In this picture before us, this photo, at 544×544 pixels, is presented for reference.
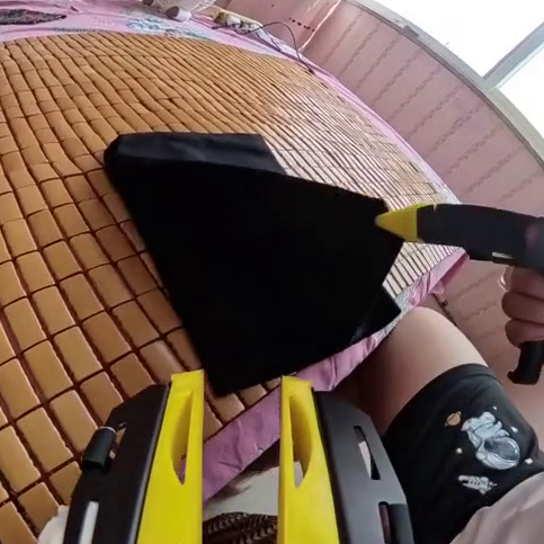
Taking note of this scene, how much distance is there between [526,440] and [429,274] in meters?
0.42

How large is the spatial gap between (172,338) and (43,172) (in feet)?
0.79

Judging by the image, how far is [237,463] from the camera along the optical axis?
22.7 cm

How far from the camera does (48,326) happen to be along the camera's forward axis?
0.662ft

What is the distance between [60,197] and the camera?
0.28m

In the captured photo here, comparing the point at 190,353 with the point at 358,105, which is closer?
the point at 190,353

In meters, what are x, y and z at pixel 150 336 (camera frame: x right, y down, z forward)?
(-0.098, 0.048, 0.240)

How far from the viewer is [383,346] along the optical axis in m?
0.44

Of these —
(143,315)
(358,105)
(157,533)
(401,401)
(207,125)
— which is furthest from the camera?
(358,105)

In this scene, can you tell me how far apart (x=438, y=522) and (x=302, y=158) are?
1.921ft

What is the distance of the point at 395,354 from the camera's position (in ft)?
1.37

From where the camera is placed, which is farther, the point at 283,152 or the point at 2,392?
the point at 283,152

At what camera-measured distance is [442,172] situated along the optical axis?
1.58 meters

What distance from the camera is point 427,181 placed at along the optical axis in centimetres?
102.0

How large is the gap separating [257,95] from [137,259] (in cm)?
59.0

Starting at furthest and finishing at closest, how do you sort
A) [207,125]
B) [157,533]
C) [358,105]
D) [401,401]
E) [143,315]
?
[358,105], [207,125], [401,401], [143,315], [157,533]

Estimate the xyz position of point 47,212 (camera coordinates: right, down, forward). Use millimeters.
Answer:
(-210, -72, 263)

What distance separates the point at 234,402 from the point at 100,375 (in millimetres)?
111

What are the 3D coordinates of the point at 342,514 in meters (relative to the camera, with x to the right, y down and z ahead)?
(0.018, 0.055, 0.058)

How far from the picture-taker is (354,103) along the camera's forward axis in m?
1.16

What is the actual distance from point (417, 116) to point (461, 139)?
0.26 m

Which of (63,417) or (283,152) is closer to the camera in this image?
(63,417)

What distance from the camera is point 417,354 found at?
1.318ft
